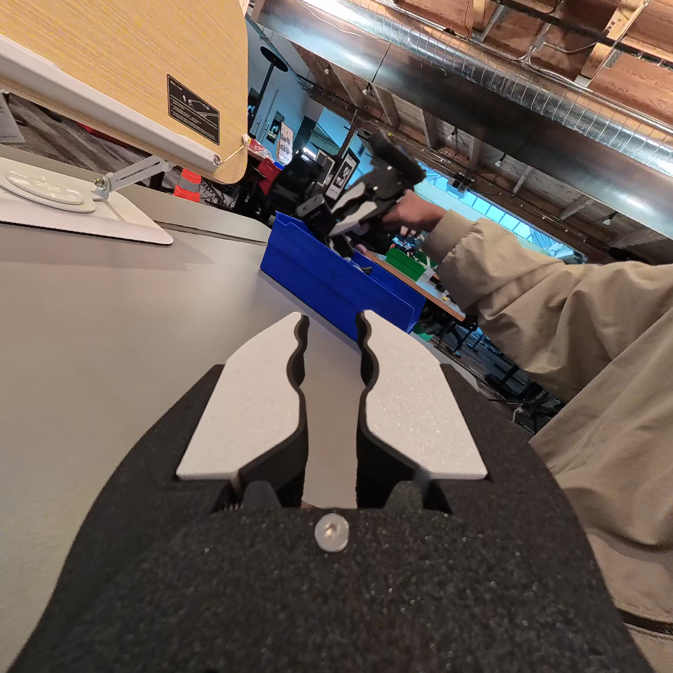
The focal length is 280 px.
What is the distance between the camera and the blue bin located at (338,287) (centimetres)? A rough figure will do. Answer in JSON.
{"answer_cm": 45}
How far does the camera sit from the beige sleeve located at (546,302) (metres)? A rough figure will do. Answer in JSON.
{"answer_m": 0.41}
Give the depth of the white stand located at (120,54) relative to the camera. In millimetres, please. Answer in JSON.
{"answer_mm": 256}
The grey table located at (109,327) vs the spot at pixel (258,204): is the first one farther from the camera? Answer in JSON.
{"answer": false}
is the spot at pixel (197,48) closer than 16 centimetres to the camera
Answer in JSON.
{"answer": false}
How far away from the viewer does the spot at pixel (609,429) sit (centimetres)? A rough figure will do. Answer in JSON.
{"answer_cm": 31}
